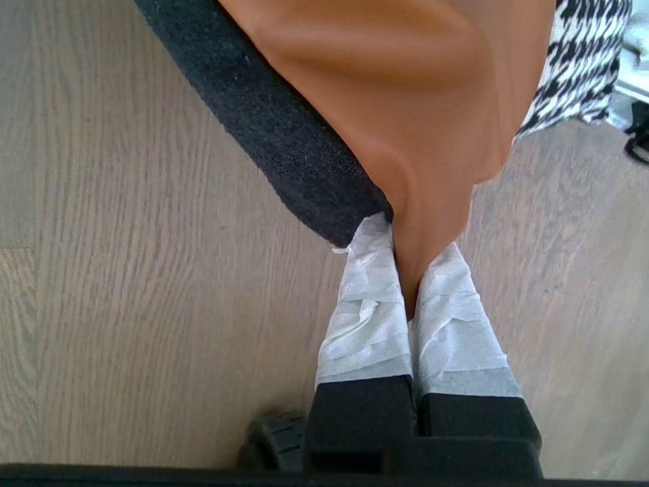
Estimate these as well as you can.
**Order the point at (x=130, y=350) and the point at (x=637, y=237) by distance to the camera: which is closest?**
point at (x=130, y=350)

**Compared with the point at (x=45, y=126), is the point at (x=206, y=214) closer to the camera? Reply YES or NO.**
NO.

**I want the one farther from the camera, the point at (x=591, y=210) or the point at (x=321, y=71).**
point at (x=591, y=210)

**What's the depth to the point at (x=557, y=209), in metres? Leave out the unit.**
0.625

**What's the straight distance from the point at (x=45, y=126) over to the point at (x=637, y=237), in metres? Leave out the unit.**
0.862

